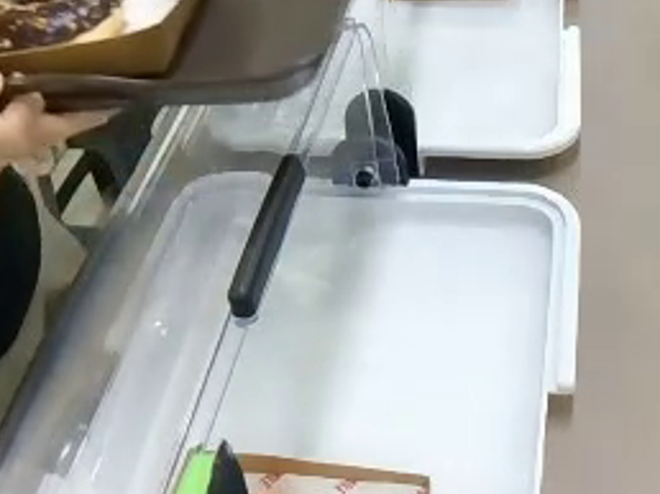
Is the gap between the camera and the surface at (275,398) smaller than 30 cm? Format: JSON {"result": false}
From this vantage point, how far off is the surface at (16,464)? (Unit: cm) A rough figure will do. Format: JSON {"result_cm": 54}
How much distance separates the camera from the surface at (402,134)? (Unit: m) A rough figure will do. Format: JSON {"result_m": 0.68}
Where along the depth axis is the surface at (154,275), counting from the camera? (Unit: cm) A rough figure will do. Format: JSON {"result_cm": 66}
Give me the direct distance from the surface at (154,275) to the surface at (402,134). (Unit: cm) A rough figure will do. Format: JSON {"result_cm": 21}
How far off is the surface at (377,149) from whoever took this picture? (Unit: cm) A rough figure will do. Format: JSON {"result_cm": 64}
